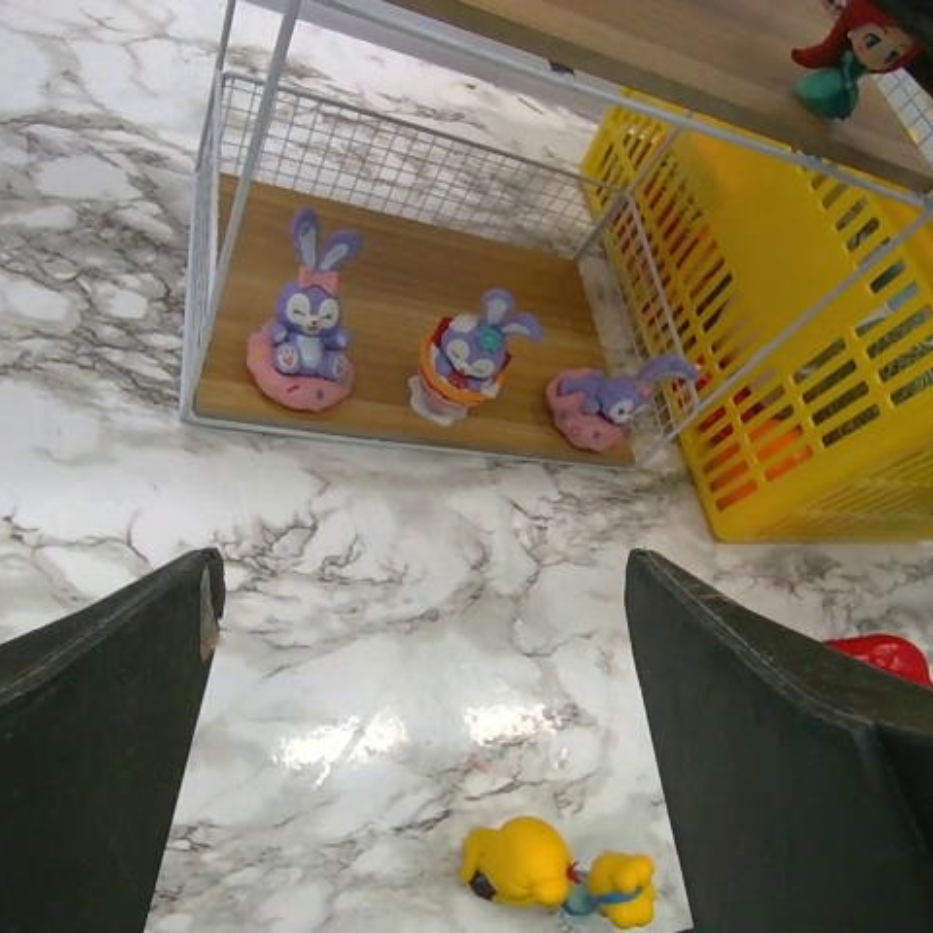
What lateral offset do the fingertips have to make up to be aligned with the top board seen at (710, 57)? Tell me briefly.
Maybe 11.1 cm to the right.
Determine the axial distance between the fingertips and the top board. Tell me briefly.
24.6 cm.
